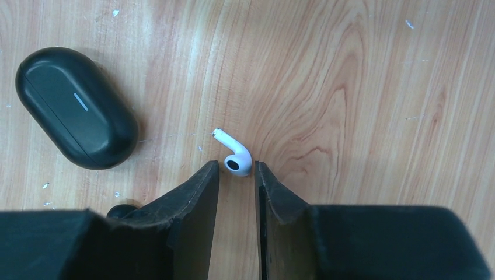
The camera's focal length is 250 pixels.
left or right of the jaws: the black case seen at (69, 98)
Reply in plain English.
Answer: To center on the black case seen at (69, 98), the arm must translate left.
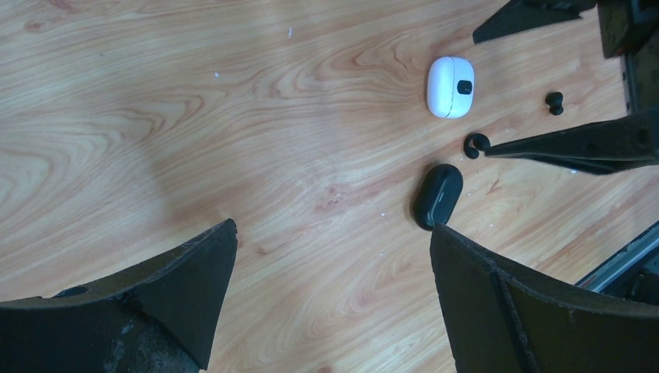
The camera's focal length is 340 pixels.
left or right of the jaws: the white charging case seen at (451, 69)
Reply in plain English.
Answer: To center on the white charging case seen at (451, 69), the arm must translate right.
